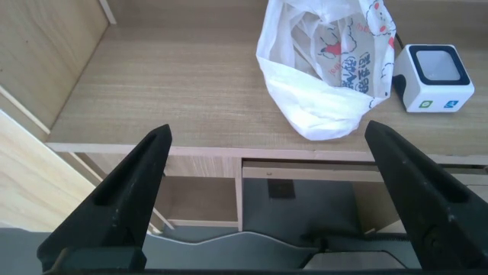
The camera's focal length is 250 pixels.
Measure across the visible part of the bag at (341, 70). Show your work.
Real size ≈ 21.1 cm
Endpoints: (262, 70), (392, 70)
Size in pixels = 392 − 262 = 130 px
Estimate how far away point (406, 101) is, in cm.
44.6
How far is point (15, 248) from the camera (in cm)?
101.2
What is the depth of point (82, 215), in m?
0.075
